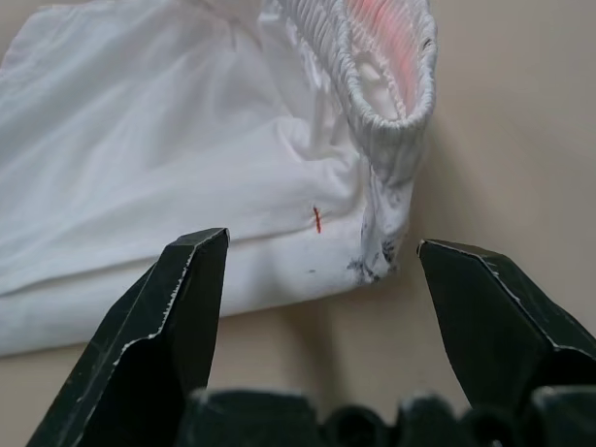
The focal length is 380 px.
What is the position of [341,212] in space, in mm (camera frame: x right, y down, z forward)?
(15, -4, 133)

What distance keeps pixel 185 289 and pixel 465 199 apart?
0.121 meters

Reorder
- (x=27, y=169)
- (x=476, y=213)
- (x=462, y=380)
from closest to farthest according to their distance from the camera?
1. (x=462, y=380)
2. (x=476, y=213)
3. (x=27, y=169)

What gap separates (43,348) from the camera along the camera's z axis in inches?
6.17

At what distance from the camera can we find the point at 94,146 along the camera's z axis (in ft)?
0.708

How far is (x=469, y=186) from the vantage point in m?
0.152

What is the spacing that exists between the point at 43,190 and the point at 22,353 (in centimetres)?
9.1

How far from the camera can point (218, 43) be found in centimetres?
23.7

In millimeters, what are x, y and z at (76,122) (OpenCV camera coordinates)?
(-133, -61, 226)

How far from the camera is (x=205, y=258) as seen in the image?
7.7 centimetres

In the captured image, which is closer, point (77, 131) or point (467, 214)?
point (467, 214)

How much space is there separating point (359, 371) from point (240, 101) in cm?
14.4

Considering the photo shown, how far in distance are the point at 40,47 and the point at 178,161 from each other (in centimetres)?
17.8

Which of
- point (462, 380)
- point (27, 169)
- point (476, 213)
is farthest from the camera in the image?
point (27, 169)

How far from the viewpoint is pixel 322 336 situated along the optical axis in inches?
5.24

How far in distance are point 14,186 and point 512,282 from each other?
251mm

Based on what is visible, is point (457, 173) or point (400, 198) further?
point (457, 173)

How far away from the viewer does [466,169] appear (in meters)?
0.157

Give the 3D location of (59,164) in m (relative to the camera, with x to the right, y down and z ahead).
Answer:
(-0.137, -0.034, 0.217)

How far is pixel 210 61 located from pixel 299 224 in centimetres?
14.3

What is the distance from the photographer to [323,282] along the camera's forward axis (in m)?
0.130

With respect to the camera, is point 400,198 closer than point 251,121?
Yes

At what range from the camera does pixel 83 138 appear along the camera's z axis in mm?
221
